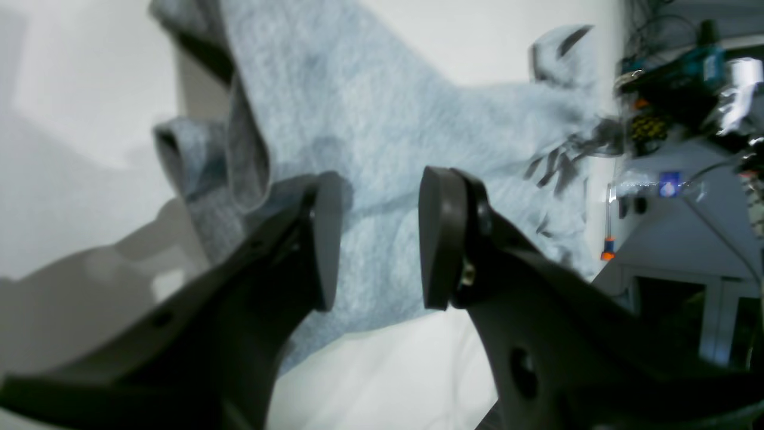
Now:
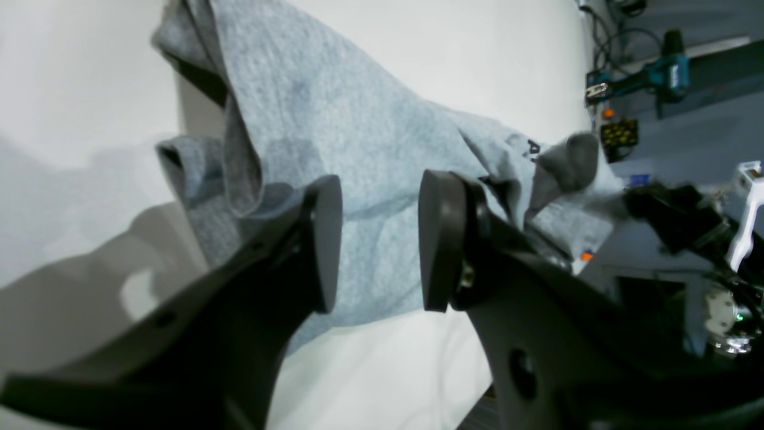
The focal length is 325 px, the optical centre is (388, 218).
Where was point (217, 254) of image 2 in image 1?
[219, 252]
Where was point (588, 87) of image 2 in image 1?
[623, 74]
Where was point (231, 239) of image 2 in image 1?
[235, 236]
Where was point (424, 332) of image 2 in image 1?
[440, 335]
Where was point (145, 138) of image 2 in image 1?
[143, 120]
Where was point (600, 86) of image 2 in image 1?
[635, 73]
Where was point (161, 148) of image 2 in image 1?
[158, 132]
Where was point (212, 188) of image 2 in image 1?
[214, 179]
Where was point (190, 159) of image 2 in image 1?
[188, 144]
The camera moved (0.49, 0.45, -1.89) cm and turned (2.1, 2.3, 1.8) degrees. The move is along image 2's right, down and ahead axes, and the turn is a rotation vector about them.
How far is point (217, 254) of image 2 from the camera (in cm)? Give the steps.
In image 1: (219, 252)
Lens distortion: small
With the camera's turn undone = (219, 252) rotated by (-2.1, -2.3, -1.8) degrees = (203, 271)
Parallax in y = 271 - 254 = 17 px
Pixels from centre = 271 - 218 = 53 px
Depth = (focal length · move down - pixels from centre · move ahead) / parallax = (325 · 0.45 - 53 · (-1.89)) / 17 = (146.25 - (-100.17)) / 17 = 246.42 / 17 = 14.5 cm
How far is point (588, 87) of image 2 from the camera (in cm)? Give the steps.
In image 1: (623, 74)
Lens distortion: small
With the camera's turn undone = (623, 74) rotated by (-2.1, -2.3, -1.8) degrees = (596, 85)
Parallax in x = 596 - 588 = 8 px, too small to triangulate
Estimated depth ≈ 82.3 cm
